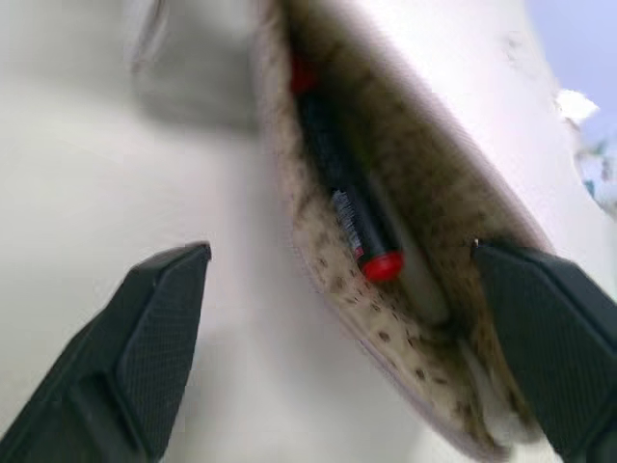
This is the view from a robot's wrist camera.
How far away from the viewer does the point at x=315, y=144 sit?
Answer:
about 0.154 m
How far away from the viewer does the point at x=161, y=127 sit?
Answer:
about 0.153 m
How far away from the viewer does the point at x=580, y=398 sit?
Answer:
about 0.063 m
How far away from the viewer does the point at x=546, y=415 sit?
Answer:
about 0.071 m
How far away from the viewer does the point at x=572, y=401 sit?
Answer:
about 0.065 m
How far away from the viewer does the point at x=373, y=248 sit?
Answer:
about 0.138 m
